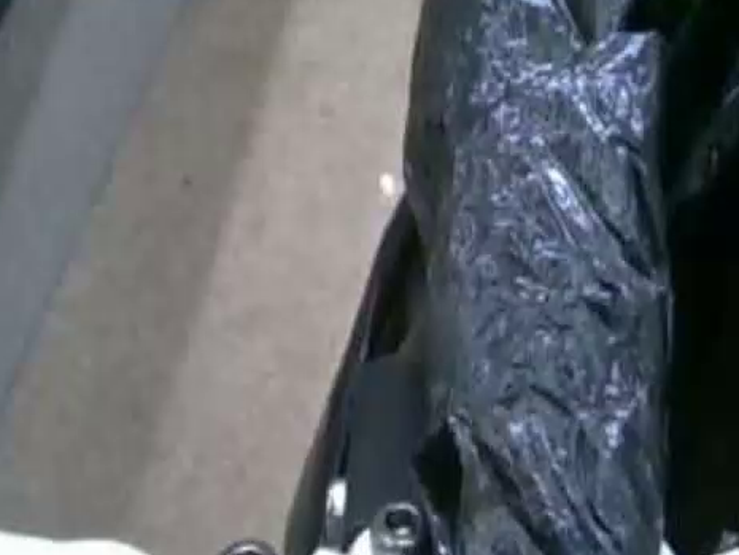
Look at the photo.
<question>Depth to the point at (x=23, y=294), please. Roughly is fine. Tell me briefly.</question>
<answer>Roughly 20 in from the viewpoint.</answer>
<question>In this image, which is closer: the point at (x=143, y=415) or the point at (x=189, y=94)? Tell me briefly.</question>
<answer>The point at (x=143, y=415) is the nearer one.</answer>
<question>Estimate how far from the lens the point at (x=81, y=199) is. Roughly is fine. Tell me briefly.</question>
<answer>Approximately 21 in.</answer>
<question>Let me know the depth of the point at (x=96, y=376). Roughly is fine. Tell me briefly.</question>
<answer>About 21 in.</answer>
<question>Does the gap between the lens and the point at (x=178, y=314) exceed 40 in?</question>
<answer>No</answer>
<question>i need the depth for the point at (x=722, y=32)
Roughly is fine. Tell me briefly.</question>
<answer>It's 5 in away.</answer>
